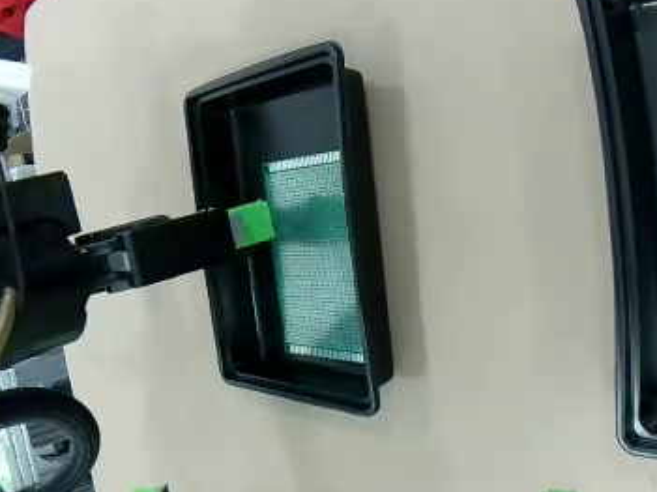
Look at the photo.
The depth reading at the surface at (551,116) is 27.5 cm.
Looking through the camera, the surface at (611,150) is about 22.8 cm away.
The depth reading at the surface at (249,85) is 36.8 cm.
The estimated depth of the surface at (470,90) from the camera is 30.1 cm.
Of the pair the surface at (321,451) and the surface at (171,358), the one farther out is the surface at (171,358).
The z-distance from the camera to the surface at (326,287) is 38.4 cm.
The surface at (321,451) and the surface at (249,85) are 22.9 cm apart.
